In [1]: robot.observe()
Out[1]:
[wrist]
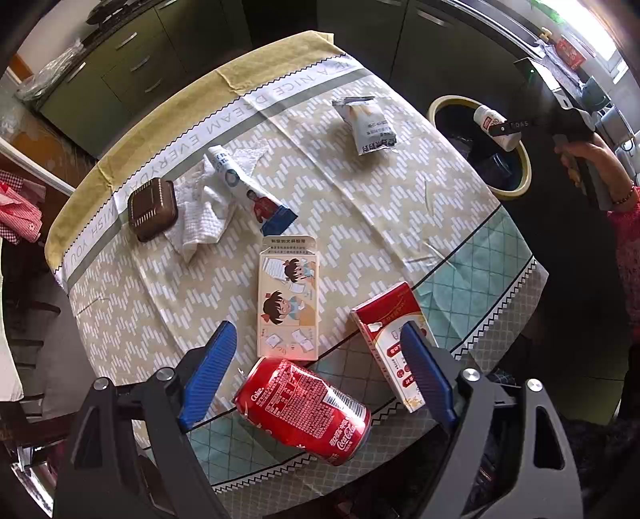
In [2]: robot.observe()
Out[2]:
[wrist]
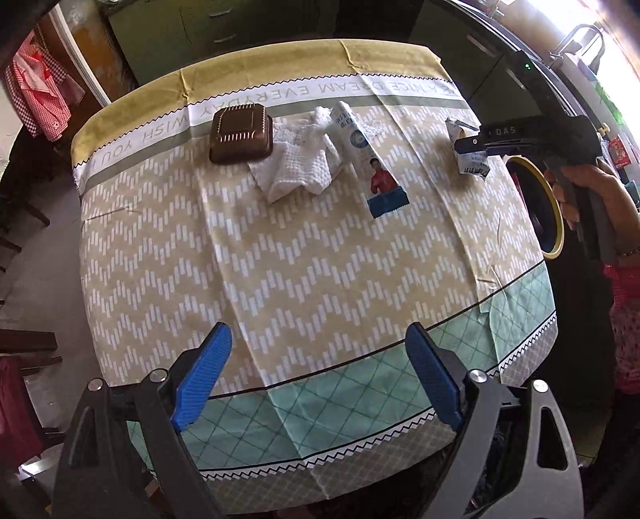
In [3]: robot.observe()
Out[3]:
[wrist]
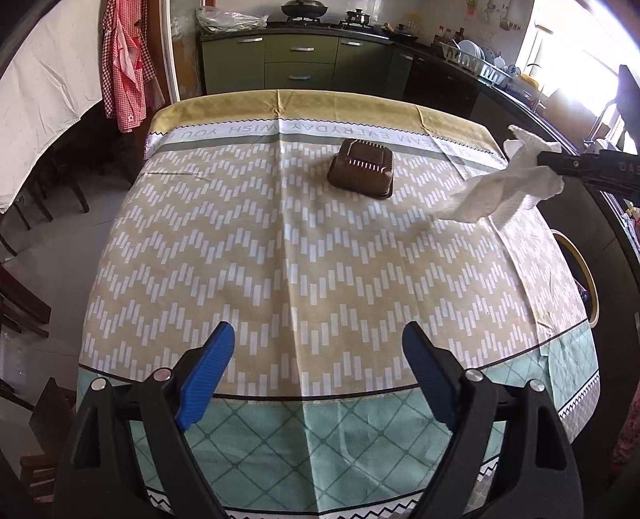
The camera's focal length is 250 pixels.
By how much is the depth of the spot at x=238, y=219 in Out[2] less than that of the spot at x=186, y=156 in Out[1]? 2.1 inches
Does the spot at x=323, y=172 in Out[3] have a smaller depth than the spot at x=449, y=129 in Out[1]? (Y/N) Y
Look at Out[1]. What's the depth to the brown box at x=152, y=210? 9.0 inches
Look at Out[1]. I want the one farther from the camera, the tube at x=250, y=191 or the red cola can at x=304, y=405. the tube
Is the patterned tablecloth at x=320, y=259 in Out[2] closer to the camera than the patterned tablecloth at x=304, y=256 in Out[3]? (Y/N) N
